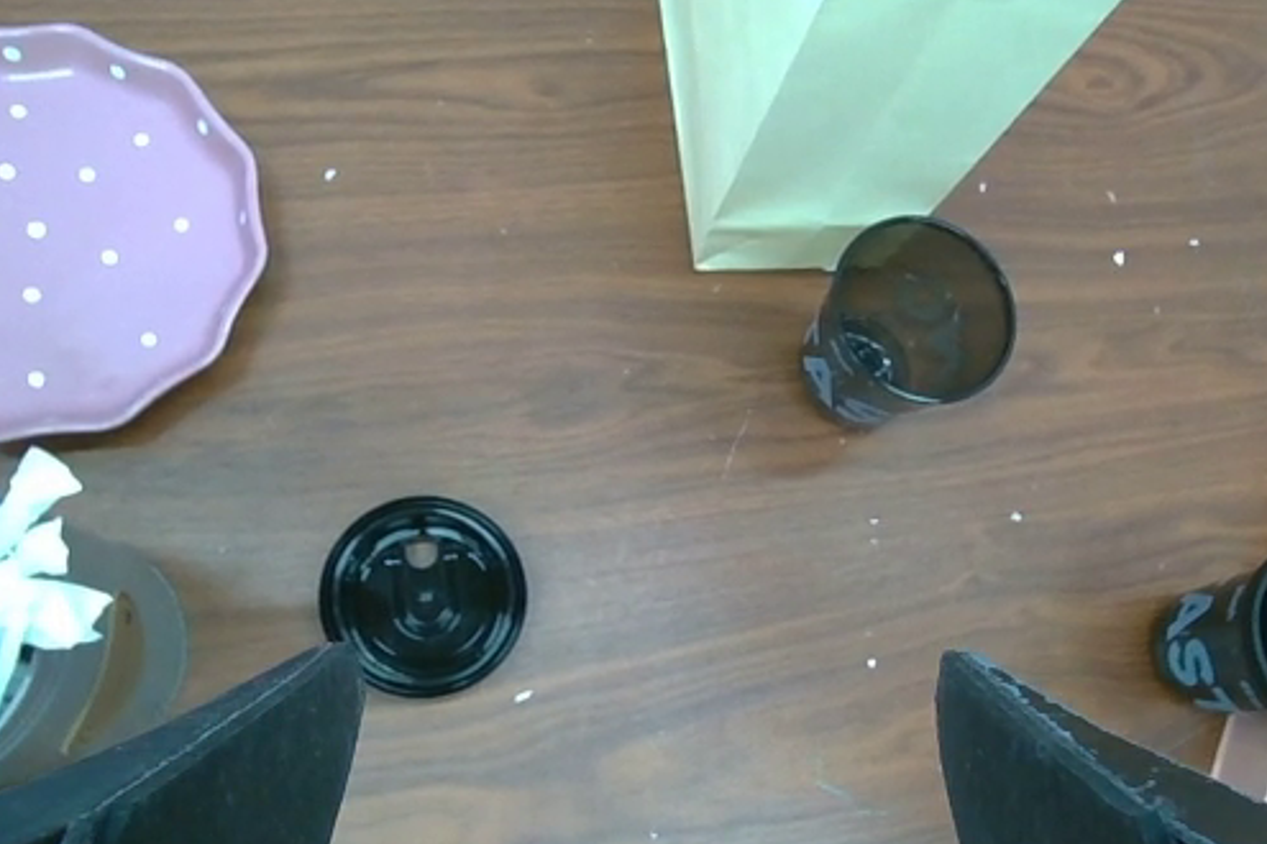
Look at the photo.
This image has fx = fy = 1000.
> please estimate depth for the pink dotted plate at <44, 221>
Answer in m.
0.448 meters.
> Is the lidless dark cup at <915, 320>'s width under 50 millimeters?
No.
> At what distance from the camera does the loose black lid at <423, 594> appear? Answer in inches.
17.8 inches.
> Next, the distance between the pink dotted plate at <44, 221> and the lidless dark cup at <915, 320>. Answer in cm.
41.6 centimeters.
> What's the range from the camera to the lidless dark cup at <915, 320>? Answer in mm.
517 millimeters.
